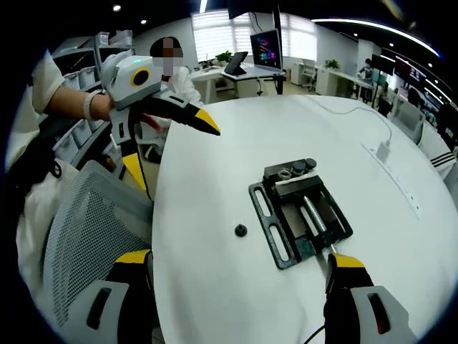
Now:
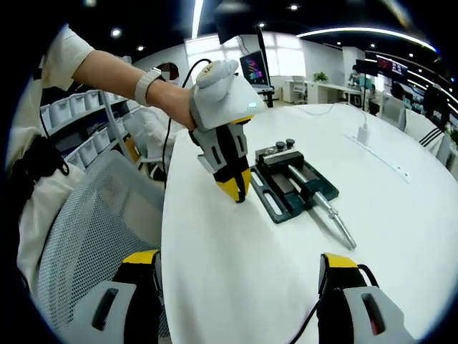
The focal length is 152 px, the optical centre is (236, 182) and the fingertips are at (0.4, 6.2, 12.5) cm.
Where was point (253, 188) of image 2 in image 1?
[258, 218]
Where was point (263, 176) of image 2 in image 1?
[271, 202]
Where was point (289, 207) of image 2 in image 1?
[297, 254]
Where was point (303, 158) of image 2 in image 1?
[321, 184]
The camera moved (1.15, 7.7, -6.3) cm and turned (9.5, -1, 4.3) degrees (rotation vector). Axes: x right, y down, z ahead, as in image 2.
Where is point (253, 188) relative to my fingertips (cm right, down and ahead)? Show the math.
In image 1: (258, 218)
Lens distortion: small
With the camera's turn undone = (258, 218) rotated by (-9.5, 1, -4.3) degrees = (266, 244)
Parallax in y = 244 - 188 = 56 px
Pixels from centre = 244 - 182 = 62 px
Depth = (focal length · move down - pixels from centre · move ahead) / parallax = (152 · 7.7 - 62 · (-6.3)) / 56 = (1170.4 - (-390.6)) / 56 = 1561 / 56 = 27.9 cm
Right of the camera = (x - centre x) · depth / focal length = (253 - 236) · 27.9 / 152 = 3.1 cm
Down from the camera = (y - centre y) · depth / focal length = (188 - 182) · 27.9 / 152 = 1.1 cm
From the fingertips = (right, down, depth) - fingertips = (3.1, 1.1, 27.9) - (0.4, 6.2, 12.5) = (2.7, -5.1, 15.4) cm
Between the fingers? no
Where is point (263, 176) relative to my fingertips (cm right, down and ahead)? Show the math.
In image 1: (271, 202)
Lens distortion: small
With the camera's turn undone = (271, 202) rotated by (-9.5, 1, -4.3) degrees = (278, 226)
Parallax in y = 226 - 176 = 50 px
Pixels from centre = 226 - 182 = 44 px
Depth = (focal length · move down - pixels from centre · move ahead) / parallax = (152 · 7.7 - 44 · (-6.3)) / 50 = (1170.4 - (-277.2)) / 50 = 1447.6 / 50 = 29.0 cm
Right of the camera ≈ 5.3 cm
Down from the camera ≈ -1.1 cm
From the fingertips = (right, down, depth) - fingertips = (5.3, -1.1, 29.0) - (0.4, 6.2, 12.5) = (4.9, -7.3, 16.5) cm
Between the fingers? no
